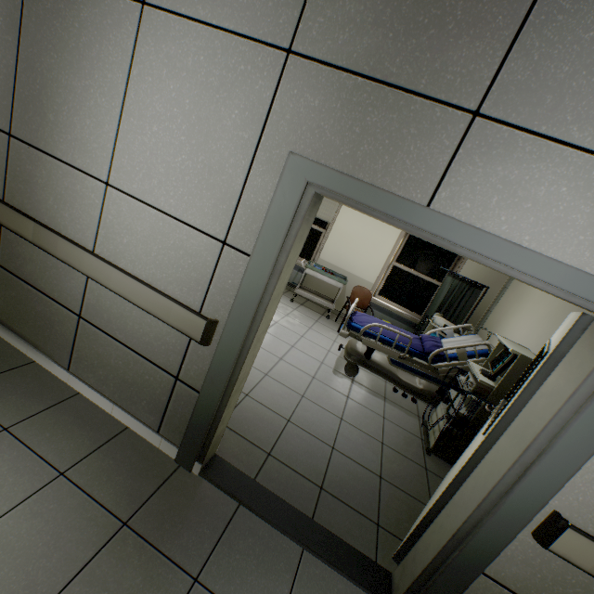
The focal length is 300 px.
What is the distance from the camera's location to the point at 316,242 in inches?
266

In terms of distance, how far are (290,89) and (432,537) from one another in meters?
2.63

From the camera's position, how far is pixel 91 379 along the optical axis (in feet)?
7.54

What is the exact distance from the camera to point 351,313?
14.8 ft

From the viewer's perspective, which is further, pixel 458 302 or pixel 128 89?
pixel 458 302

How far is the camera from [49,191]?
2080 mm

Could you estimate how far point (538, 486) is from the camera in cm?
142

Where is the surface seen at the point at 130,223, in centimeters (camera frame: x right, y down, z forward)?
(-108, -48, 192)

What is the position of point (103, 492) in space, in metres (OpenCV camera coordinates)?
(-1.17, 1.18, 1.79)

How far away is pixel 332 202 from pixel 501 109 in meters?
5.24

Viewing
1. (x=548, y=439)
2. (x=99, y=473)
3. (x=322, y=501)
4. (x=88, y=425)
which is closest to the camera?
(x=548, y=439)

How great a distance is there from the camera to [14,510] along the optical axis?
5.09ft

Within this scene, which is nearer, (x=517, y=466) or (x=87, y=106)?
(x=517, y=466)

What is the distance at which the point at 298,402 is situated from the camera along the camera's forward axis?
3324 millimetres

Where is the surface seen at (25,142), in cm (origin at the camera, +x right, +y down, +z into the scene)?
(-189, -107, 206)

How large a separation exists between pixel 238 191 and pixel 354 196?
25.3 inches

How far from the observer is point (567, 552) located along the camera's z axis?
1420 millimetres

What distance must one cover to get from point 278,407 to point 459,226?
8.16 ft

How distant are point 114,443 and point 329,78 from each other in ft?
8.53

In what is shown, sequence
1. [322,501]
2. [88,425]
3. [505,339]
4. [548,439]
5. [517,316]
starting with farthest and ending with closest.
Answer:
1. [517,316]
2. [505,339]
3. [322,501]
4. [88,425]
5. [548,439]

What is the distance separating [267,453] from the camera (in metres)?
2.53

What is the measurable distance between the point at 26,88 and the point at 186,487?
2.87 m

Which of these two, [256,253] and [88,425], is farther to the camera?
[88,425]
